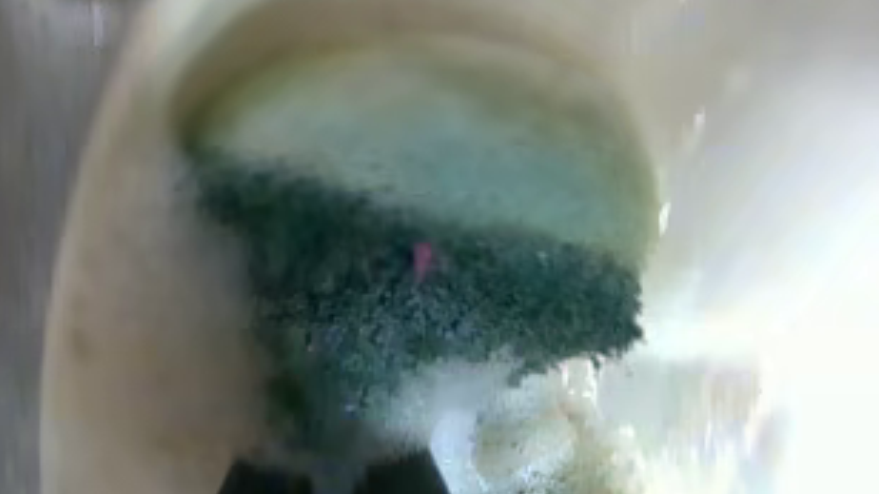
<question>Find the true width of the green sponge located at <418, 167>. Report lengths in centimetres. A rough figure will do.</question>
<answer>Roughly 4 centimetres.</answer>
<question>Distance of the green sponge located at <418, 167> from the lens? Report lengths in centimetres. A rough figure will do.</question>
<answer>9 centimetres from the camera.</answer>
